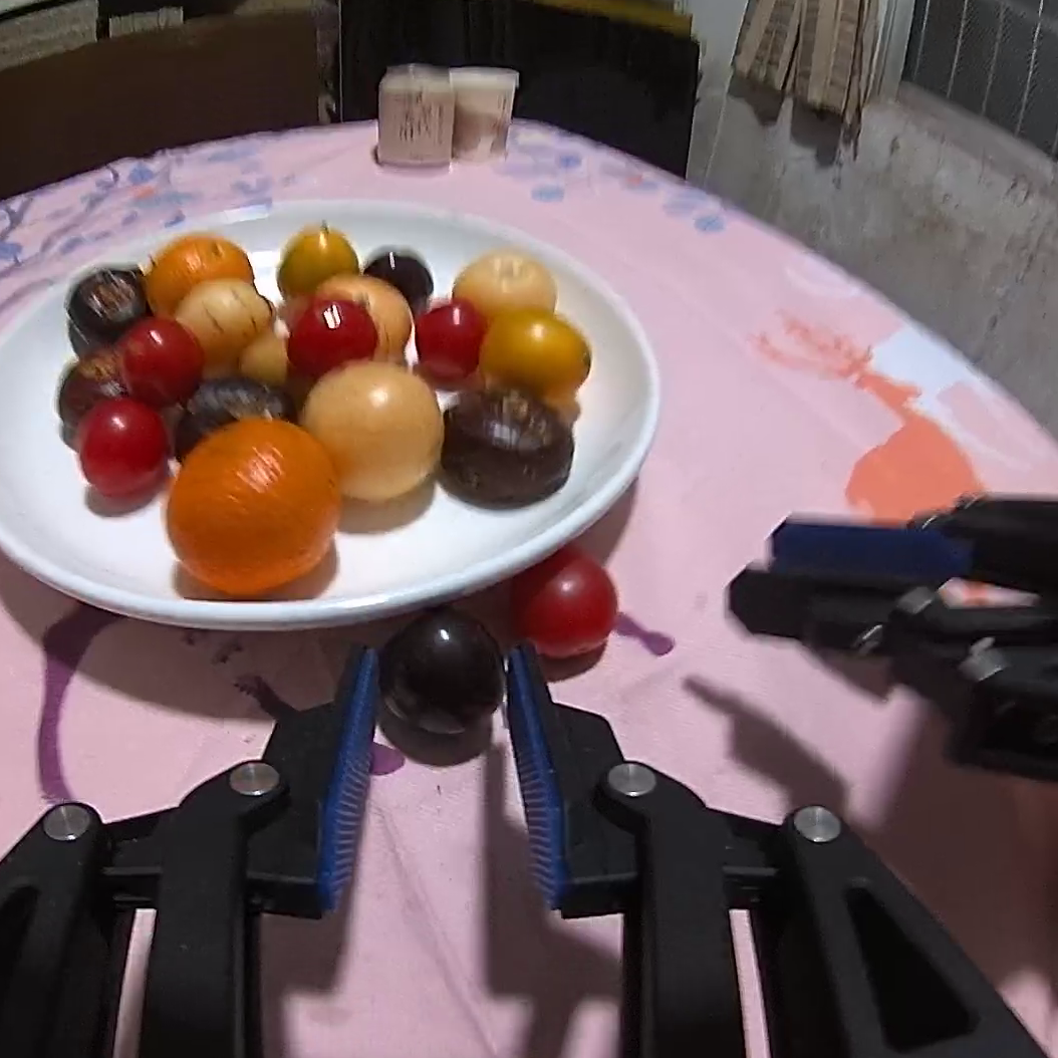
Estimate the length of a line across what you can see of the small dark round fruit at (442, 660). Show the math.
Actual size ~ 2.9 cm
Endpoints: (438, 735), (445, 608)
Apparent size = sqrt((445 - 438)**2 + (735 - 608)**2) = 127 px
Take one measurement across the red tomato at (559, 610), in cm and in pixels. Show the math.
Actual size ~ 2.8 cm
Endpoints: (518, 635), (610, 580)
Apparent size = sqrt((610 - 518)**2 + (635 - 580)**2) = 107 px
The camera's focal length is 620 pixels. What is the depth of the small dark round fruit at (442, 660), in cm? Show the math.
Depth = focal length * actual size / apparent size = 620 * 2.9 / 127 = 14.2 cm
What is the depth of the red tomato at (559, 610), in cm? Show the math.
Depth = focal length * actual size / apparent size = 620 * 2.8 / 107 = 16.2 cm
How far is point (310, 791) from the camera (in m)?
0.080
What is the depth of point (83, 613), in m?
0.158
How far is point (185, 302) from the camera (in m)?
0.199
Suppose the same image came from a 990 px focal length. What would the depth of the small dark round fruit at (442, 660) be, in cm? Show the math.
Depth = focal length * actual size / apparent size = 990 * 2.9 / 127 = 22.6 cm
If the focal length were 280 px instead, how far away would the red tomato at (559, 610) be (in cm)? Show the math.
Depth = focal length * actual size / apparent size = 280 * 2.8 / 107 = 7.3 cm
